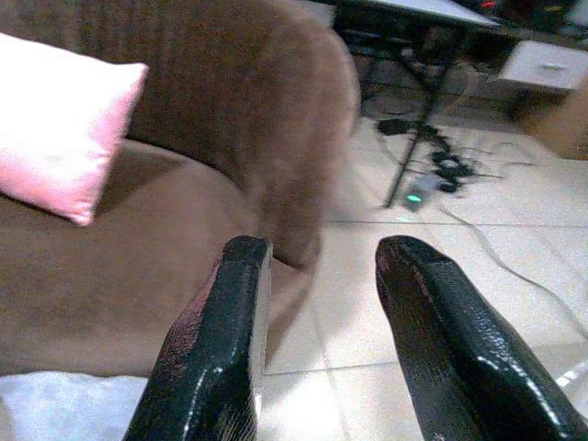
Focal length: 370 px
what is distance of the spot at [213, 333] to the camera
6.1 centimeters
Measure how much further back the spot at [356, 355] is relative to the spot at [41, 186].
41.0 centimeters
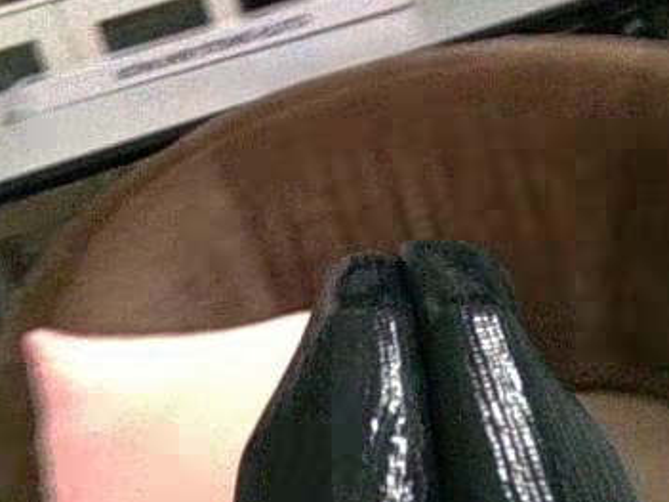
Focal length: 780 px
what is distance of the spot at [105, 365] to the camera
65.6 centimeters
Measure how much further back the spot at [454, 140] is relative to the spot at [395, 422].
77.0 centimeters
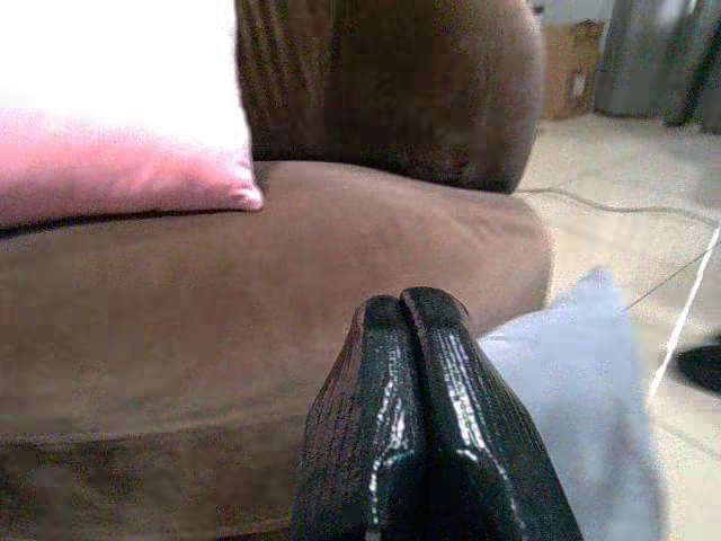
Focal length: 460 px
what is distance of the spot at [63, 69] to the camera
39.7 centimeters
